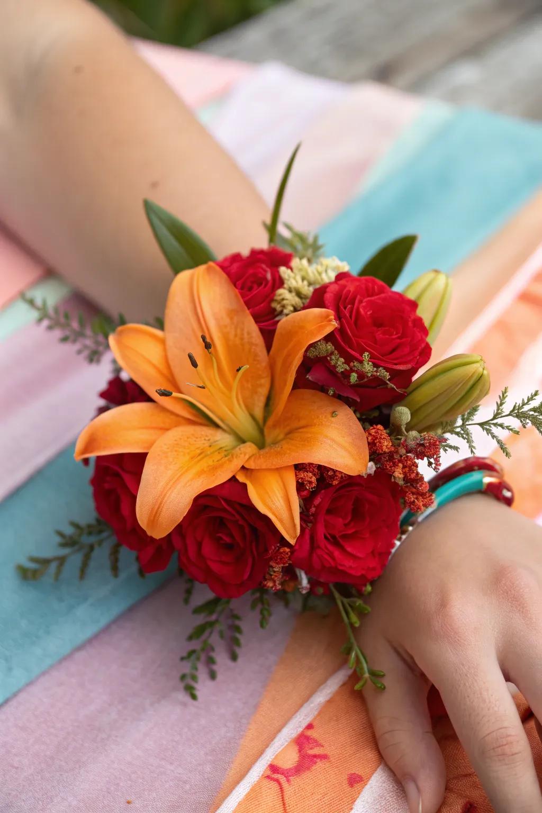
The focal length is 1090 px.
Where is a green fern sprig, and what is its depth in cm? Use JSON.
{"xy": [206, 644], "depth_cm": 45.3}
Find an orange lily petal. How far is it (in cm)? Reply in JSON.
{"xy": [227, 339], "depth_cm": 43.6}
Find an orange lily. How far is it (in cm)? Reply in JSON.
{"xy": [223, 406], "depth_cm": 43.4}
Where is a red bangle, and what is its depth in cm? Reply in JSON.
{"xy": [466, 469], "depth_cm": 45.7}
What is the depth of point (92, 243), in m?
0.552
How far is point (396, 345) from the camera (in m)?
0.406
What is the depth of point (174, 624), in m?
0.488
